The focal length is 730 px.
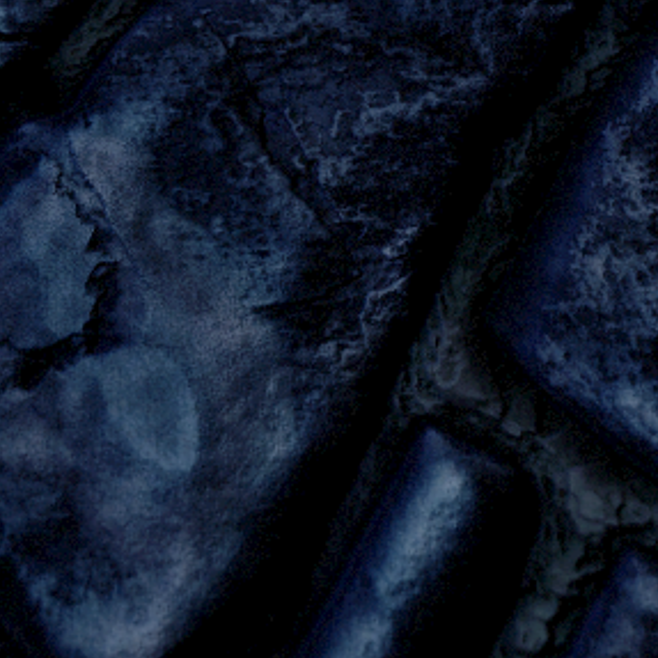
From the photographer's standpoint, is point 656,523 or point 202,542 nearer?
point 202,542

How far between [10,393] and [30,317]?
9 cm

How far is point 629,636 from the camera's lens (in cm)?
83

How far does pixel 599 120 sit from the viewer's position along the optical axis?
3.37 feet

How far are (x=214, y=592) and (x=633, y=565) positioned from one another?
1.42 ft

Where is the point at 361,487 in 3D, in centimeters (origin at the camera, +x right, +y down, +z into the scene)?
(3, 16, 83)

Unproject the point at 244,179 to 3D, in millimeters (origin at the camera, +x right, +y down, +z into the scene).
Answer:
(-113, -198, 933)

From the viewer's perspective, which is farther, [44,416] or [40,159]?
[40,159]

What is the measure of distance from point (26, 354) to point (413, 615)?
0.49 meters

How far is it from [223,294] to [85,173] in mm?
247

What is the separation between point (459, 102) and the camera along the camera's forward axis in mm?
1014

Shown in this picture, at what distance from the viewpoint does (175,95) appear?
961 mm

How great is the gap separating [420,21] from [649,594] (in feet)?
2.51

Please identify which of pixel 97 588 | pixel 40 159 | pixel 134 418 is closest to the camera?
pixel 97 588

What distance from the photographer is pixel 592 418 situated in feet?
2.93

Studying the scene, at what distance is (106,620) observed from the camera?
762mm

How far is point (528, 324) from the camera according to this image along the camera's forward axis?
919 millimetres

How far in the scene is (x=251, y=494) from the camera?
32.1 inches

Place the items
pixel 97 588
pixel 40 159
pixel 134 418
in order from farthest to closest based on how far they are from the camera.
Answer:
pixel 40 159 → pixel 134 418 → pixel 97 588

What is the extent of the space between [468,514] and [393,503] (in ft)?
0.26

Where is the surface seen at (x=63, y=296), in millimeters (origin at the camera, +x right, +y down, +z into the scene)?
(-318, -41, 853)

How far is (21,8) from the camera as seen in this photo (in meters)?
0.98

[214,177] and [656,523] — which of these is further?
[214,177]
